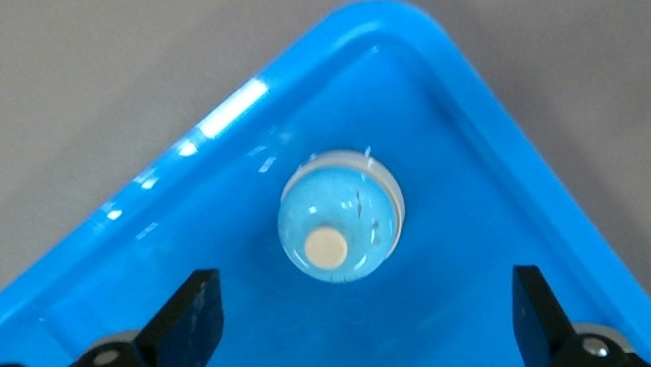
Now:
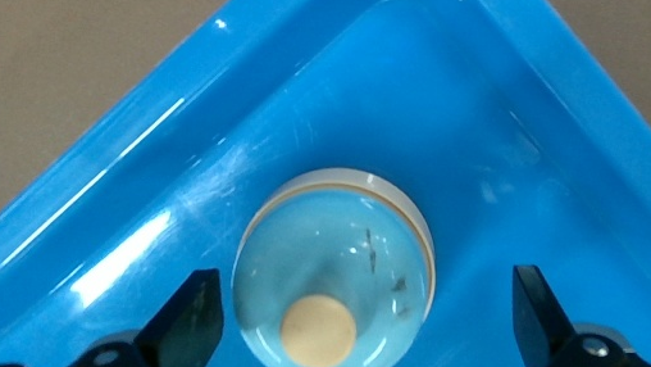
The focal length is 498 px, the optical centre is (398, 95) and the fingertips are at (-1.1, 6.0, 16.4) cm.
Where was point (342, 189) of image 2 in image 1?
[345, 165]
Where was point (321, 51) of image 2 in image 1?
[334, 78]
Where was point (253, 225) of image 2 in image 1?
[290, 185]
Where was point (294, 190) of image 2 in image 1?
[315, 164]
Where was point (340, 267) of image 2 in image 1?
[340, 212]
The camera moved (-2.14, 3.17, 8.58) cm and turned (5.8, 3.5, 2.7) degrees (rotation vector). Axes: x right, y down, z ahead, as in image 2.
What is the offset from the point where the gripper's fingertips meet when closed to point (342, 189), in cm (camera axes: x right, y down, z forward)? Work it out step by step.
In image 1: (345, 165)
Lens distortion: small
Without the rotation = (345, 165) rotated by (-5.8, -3.5, -2.7) degrees = (317, 221)
Parallax in y = 221 - 189 = 32 px
Pixels from centre = 221 - 95 = 126 px
Depth = (focal length · move down - pixels from centre · move ahead) / parallax = (498 · 3.17 - 126 · 8.58) / 32 = (1578.66 - 1081.08) / 32 = 497.58 / 32 = 15.5 cm
Right of the camera = (x - centre x) · depth / focal length = (342 - 398) · 15.5 / 498 = -1.7 cm
Down from the camera = (y - centre y) · depth / focal length = (189 - 95) · 15.5 / 498 = 2.9 cm
From the fingertips = (right, down, depth) - fingertips = (-1.7, 2.9, 15.5) - (-1.1, 6.0, 16.4) = (-0.6, -3.1, -0.9) cm
Between the fingers? no
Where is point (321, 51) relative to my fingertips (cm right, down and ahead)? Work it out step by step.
In image 1: (334, 78)
Lens distortion: small
Without the rotation = (334, 78) rotated by (-5.8, -3.5, -2.7) degrees = (303, 132)
Parallax in y = 132 - 51 = 81 px
Pixels from centre = 132 - 95 = 37 px
Depth = (focal length · move down - pixels from centre · move ahead) / parallax = (498 · 3.17 - 37 · 8.58) / 81 = (1578.66 - 317.46) / 81 = 1261.2 / 81 = 15.6 cm
Right of the camera = (x - centre x) · depth / focal length = (321 - 398) · 15.6 / 498 = -2.4 cm
Down from the camera = (y - centre y) · depth / focal length = (51 - 95) · 15.6 / 498 = -1.4 cm
From the fingertips = (right, down, depth) - fingertips = (-2.4, -1.4, 15.6) - (-1.1, 6.0, 16.4) = (-1.3, -7.4, -0.8) cm
Between the fingers? no
